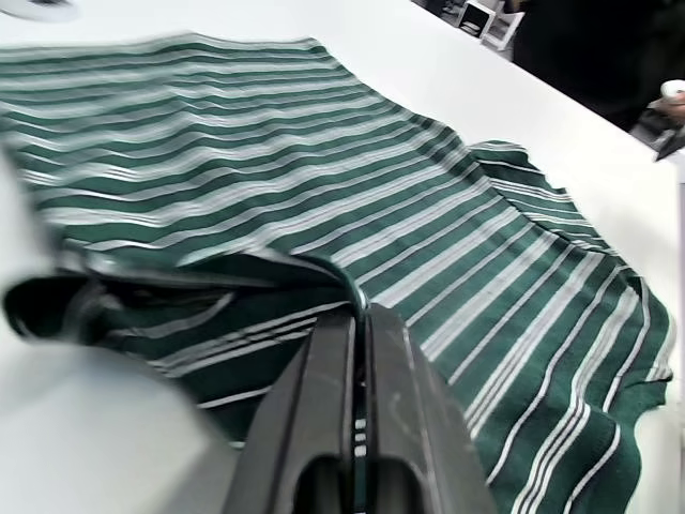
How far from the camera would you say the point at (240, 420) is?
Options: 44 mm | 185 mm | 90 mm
90 mm
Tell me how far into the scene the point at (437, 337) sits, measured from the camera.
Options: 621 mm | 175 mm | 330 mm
175 mm
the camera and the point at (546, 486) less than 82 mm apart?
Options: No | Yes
No
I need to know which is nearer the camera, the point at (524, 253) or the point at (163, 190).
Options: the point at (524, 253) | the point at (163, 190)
the point at (163, 190)
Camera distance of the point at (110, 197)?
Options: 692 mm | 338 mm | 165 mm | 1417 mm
165 mm
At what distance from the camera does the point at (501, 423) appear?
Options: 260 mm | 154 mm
154 mm
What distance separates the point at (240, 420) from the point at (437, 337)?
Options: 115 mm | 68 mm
115 mm
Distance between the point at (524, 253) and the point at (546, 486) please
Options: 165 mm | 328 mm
165 mm
